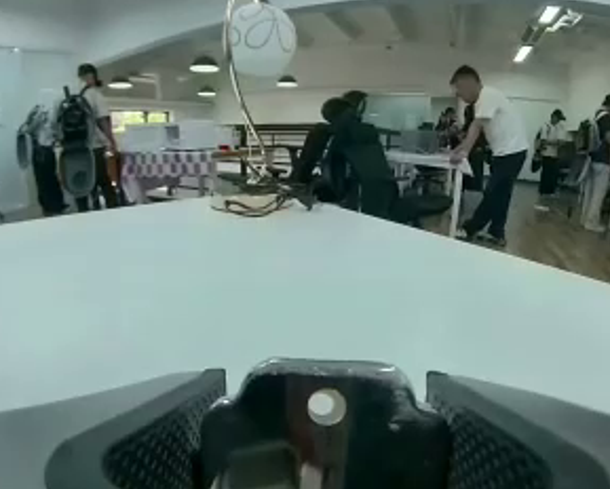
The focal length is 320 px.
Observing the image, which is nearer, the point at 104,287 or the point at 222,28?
the point at 104,287

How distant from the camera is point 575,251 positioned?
2.40 metres

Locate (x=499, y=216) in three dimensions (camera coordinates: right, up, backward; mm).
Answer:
(1675, 224, -2453)

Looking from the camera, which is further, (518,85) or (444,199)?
(518,85)

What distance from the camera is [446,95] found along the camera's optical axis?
474.8 centimetres

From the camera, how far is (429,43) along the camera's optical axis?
14.789 ft

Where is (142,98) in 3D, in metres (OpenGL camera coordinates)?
(-3.159, 2.750, -5.370)

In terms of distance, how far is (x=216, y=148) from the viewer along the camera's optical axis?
2607mm

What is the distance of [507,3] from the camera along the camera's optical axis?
1882mm

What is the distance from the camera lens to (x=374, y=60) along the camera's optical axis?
15.966ft

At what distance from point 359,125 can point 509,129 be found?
1.23m

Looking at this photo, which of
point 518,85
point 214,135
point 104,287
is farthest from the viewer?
point 518,85

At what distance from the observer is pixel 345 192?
7.789ft

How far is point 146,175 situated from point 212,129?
26.51 inches

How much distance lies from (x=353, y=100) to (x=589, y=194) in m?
3.14

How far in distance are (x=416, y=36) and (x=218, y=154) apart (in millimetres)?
4334

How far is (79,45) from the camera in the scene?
12.399ft

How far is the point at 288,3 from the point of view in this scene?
2.53m

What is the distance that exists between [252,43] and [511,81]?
6.41 metres

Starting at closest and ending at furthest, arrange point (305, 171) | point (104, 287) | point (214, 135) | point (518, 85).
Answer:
point (104, 287) → point (305, 171) → point (214, 135) → point (518, 85)

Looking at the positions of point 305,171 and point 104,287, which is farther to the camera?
point 305,171

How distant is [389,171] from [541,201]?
13.190 feet

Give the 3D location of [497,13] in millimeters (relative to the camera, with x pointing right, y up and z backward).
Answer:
(3054, 3657, -3775)
